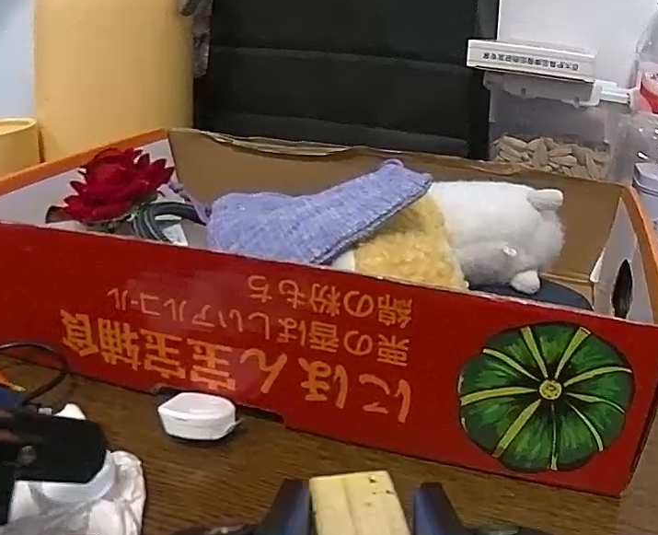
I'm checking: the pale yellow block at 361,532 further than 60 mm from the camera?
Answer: yes
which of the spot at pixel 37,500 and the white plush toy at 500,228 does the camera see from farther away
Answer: the white plush toy at 500,228
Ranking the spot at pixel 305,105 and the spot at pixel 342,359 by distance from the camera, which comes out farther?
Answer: the spot at pixel 305,105
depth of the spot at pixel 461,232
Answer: about 301 mm
